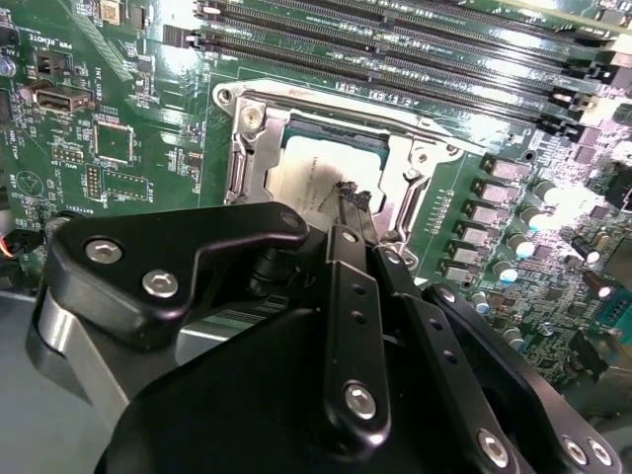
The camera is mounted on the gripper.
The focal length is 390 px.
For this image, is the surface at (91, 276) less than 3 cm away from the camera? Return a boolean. False
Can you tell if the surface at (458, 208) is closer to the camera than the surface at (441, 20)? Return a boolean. False
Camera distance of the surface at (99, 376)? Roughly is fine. About 7 cm
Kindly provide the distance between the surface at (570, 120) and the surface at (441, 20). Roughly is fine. About 6 cm
